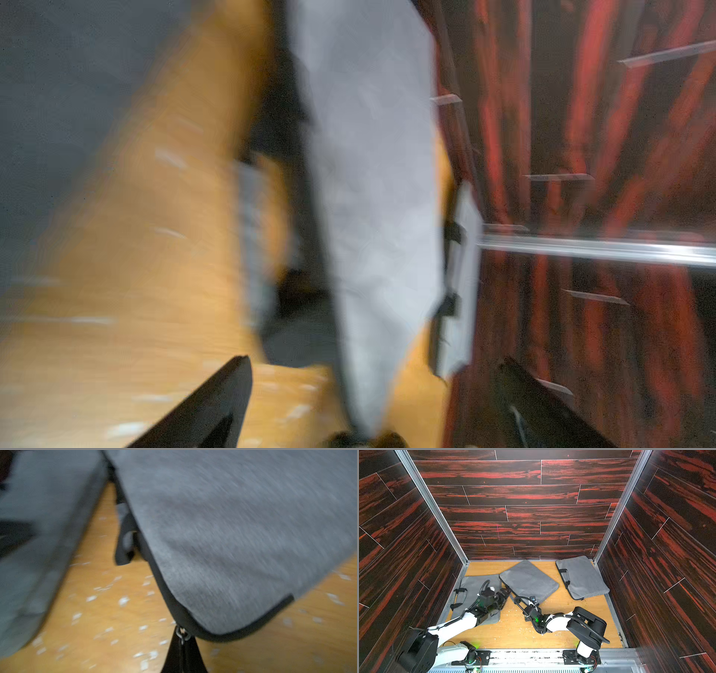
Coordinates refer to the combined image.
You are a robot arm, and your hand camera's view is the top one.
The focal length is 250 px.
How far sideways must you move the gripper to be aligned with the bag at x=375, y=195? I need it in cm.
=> right by 1.4 cm
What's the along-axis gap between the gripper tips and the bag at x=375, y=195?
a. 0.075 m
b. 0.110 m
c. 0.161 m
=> c.
